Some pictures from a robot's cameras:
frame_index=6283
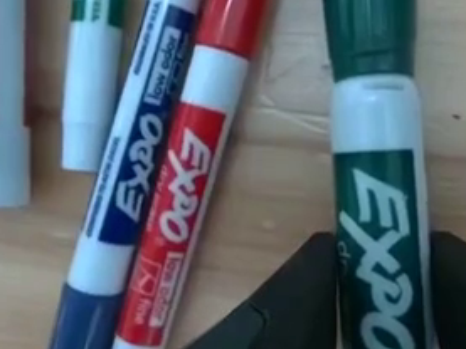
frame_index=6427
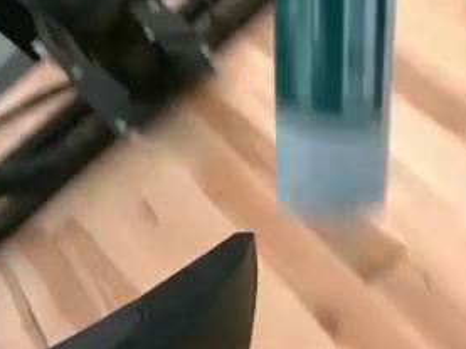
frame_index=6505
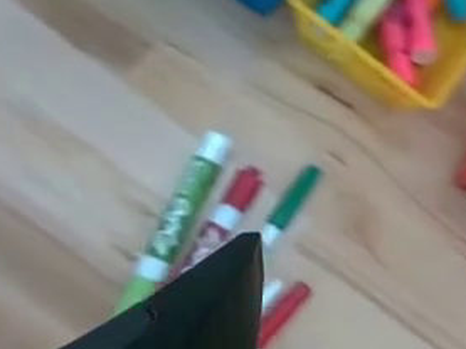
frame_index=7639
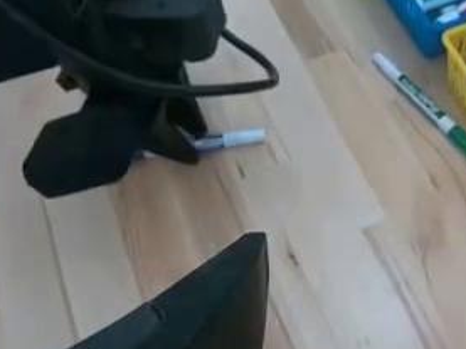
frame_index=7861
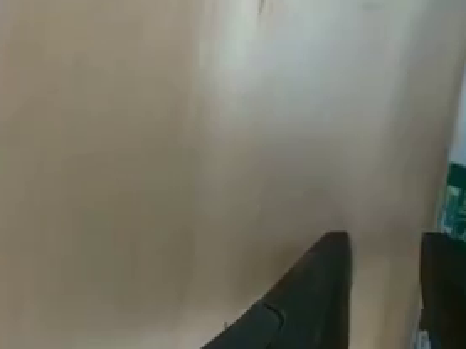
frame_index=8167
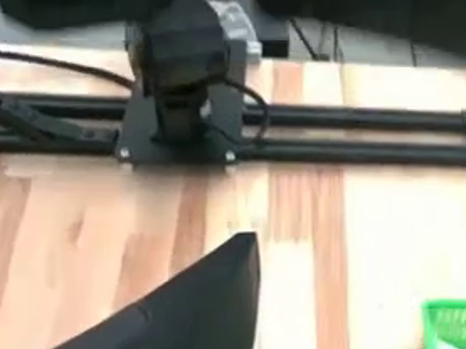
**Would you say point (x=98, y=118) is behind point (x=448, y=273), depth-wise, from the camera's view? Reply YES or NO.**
YES

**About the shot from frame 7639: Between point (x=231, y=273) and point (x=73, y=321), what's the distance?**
~0.321 m

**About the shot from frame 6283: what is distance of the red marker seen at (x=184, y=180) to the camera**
~0.108 m

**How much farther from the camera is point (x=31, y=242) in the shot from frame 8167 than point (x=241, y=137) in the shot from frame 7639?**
0.120 m

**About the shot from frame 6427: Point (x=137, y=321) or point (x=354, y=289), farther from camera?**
point (x=354, y=289)

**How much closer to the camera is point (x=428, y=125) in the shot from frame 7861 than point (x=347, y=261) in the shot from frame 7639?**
0.267 m

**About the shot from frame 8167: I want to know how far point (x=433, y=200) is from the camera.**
~0.559 m

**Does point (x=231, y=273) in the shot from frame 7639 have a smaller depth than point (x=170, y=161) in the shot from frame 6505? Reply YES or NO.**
YES

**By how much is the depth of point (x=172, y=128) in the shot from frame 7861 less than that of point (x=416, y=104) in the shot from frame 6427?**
0.340 m

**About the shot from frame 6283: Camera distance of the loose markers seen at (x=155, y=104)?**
~0.111 m

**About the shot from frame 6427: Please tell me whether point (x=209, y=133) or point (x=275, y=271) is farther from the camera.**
point (x=209, y=133)

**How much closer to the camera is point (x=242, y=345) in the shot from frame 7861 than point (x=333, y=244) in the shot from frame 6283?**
0.033 m

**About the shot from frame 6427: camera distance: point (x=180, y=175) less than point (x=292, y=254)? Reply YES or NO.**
NO

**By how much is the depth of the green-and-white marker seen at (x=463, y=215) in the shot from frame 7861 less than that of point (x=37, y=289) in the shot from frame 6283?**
0.026 m

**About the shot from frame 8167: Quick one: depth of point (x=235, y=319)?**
~0.089 m

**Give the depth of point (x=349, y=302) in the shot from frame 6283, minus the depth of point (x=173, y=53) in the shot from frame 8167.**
-0.395 m

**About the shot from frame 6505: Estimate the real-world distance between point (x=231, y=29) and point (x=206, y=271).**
~0.306 m

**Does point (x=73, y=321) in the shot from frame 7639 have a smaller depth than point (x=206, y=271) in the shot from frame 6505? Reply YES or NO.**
NO

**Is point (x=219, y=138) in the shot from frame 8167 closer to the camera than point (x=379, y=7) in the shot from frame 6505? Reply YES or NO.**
NO

